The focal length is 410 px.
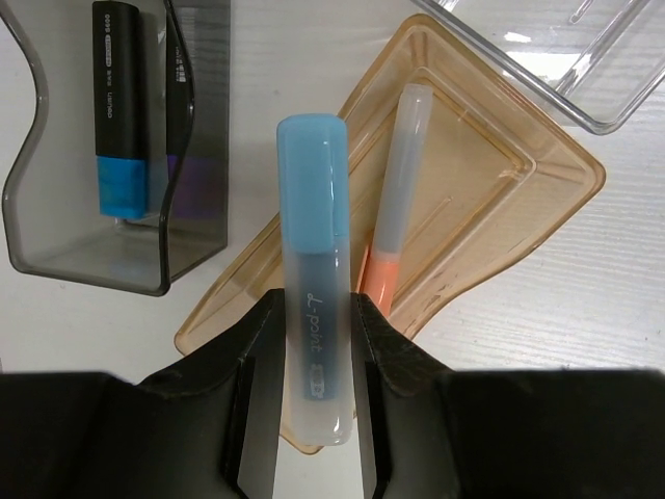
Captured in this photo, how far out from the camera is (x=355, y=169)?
202 millimetres

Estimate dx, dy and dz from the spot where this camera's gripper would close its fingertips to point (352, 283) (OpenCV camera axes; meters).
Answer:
(0.015, -0.002, 0.055)

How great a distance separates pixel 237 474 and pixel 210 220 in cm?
15.7

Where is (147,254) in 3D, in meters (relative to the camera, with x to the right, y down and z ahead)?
(-0.100, -0.001, 0.215)

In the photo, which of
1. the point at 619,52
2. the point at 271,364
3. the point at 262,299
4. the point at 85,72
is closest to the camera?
the point at 271,364

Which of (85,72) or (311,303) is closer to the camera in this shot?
(311,303)

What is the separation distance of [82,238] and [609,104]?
26.5 centimetres

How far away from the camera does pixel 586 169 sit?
18.2 centimetres

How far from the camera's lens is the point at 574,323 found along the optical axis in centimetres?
20.3

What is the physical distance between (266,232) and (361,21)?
0.111 m

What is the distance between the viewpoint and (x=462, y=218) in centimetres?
19.9

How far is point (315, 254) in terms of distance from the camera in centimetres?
13.4

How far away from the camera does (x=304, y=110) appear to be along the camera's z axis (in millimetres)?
201

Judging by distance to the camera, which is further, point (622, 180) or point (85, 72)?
point (85, 72)

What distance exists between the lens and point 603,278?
0.635ft

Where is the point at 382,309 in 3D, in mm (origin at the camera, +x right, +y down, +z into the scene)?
(23, 26, 198)

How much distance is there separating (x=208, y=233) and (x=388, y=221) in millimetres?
92

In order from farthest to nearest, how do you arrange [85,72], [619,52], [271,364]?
1. [85,72]
2. [619,52]
3. [271,364]

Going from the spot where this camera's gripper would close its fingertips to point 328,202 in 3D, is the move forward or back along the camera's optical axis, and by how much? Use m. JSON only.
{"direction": "back", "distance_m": 0.018}

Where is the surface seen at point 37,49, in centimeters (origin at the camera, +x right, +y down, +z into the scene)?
(-13.1, -9.1, 17.8)

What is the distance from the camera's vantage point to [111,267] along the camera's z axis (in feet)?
0.633

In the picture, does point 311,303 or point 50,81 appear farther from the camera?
point 50,81

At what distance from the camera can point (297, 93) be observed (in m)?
0.200

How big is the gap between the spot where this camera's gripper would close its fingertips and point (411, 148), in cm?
8.0

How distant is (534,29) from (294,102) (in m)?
0.111

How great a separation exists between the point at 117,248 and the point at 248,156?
90 mm

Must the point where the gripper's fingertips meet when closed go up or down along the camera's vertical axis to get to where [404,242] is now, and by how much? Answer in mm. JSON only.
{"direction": "up", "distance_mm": 23}
